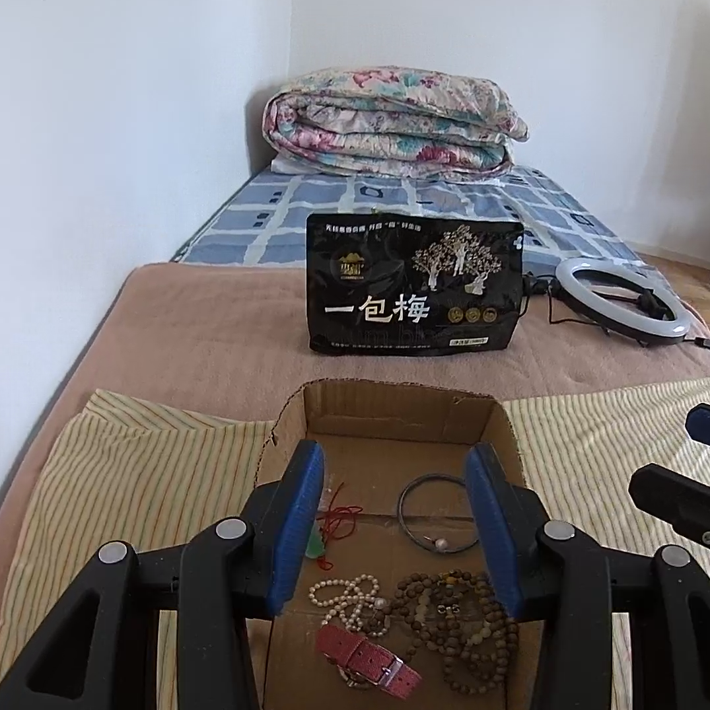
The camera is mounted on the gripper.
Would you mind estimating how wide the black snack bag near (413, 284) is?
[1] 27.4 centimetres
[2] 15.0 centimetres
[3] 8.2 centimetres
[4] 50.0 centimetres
2
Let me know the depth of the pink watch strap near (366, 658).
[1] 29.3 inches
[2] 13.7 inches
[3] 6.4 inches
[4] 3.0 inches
3
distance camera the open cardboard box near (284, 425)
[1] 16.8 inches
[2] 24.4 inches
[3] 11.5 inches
3
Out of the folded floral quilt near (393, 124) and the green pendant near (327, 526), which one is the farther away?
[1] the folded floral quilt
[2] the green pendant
1
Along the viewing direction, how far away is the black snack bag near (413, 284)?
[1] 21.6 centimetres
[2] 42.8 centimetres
2
